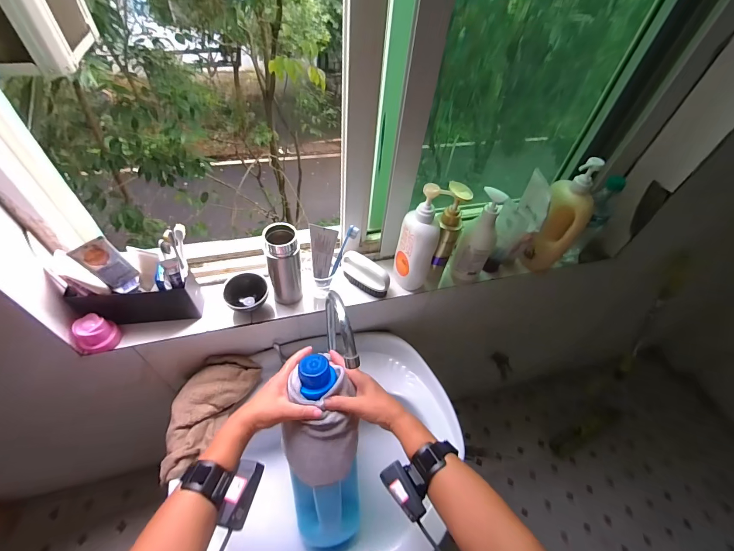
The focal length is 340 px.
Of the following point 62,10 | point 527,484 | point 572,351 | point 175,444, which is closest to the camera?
point 175,444

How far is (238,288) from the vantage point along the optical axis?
2.201 feet

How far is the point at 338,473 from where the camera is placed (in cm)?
52.0

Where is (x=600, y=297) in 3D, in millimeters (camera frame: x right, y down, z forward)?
(1059, 100, 1522)

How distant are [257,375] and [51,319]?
0.357 m

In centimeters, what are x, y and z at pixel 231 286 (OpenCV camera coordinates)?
(-26.8, 2.2, 66.2)

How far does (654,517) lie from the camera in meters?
1.364

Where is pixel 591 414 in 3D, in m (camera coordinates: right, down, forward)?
(1.006, 0.625, 1.505)

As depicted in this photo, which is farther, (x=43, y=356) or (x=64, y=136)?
(x=64, y=136)

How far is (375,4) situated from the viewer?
439 millimetres

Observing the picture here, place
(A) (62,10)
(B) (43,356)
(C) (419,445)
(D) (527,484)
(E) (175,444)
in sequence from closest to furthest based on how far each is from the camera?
(C) (419,445)
(E) (175,444)
(A) (62,10)
(B) (43,356)
(D) (527,484)

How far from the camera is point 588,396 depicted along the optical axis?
152.6cm

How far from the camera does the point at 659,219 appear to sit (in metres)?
1.182

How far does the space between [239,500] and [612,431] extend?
1.728 m

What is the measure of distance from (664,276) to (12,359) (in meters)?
2.315

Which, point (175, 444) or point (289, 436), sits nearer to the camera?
point (289, 436)

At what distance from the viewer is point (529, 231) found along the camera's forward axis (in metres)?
0.728

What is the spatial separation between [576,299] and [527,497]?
2.929 ft

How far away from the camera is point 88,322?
57.7cm

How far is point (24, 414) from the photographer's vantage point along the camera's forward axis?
1.193 metres

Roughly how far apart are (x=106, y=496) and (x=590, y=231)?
158.5 centimetres

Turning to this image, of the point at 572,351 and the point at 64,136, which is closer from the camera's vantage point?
the point at 572,351

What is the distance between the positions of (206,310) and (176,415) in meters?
0.203
